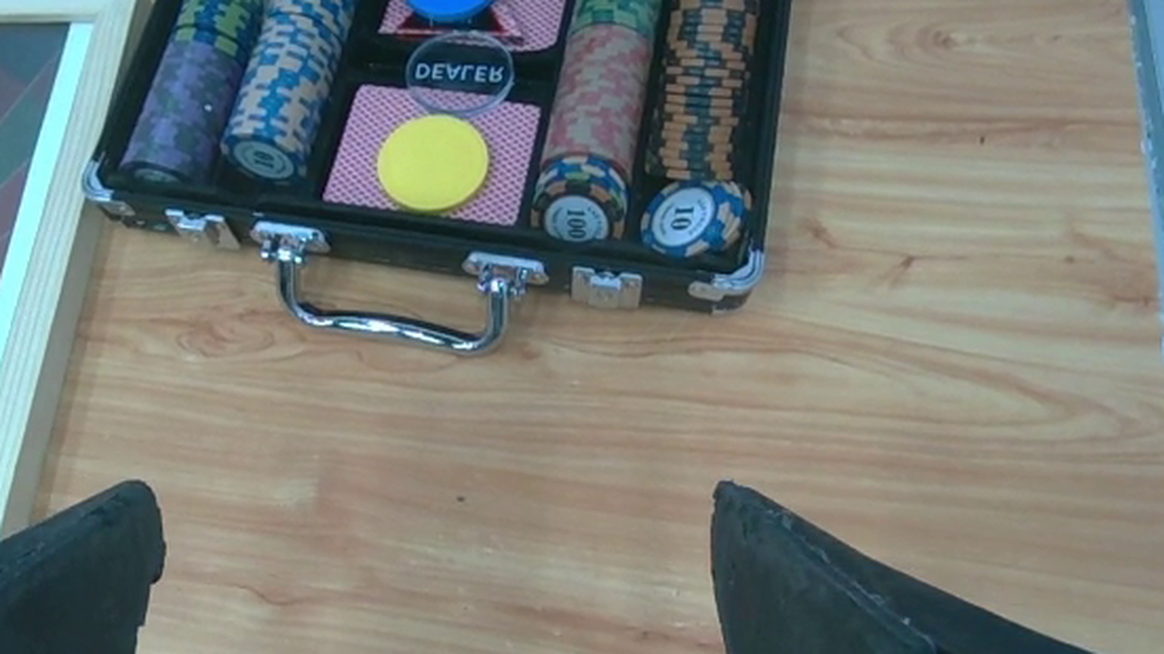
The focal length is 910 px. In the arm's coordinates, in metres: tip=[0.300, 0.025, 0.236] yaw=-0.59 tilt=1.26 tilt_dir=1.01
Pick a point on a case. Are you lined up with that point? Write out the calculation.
Case: pixel (224, 209)
Spot straight below the gripper: (497, 650)
Gap right in the picture ≈ -0.114 m
Gap up in the picture ≈ 0.181 m
Picture right, in the arm's axes = (cos(yaw), sin(yaw)) = (cos(-0.59), sin(-0.59)) = (0.831, -0.556)
Picture up, in the arm's axes = (-sin(yaw), cos(yaw)) = (0.556, 0.831)
Move = gap right × picture right + gap up × picture up = -0.114 × (0.831, -0.556) + 0.181 × (0.556, 0.831) = (0.006, 0.214) m
Target = tip + move = (0.300, 0.025) + (0.006, 0.214) = (0.306, 0.239) m
Distance to move = √(0.006² + 0.214²) = 0.214 m
Lined up (within 0.02 m)? 0.214 ≥ 0.02, so no
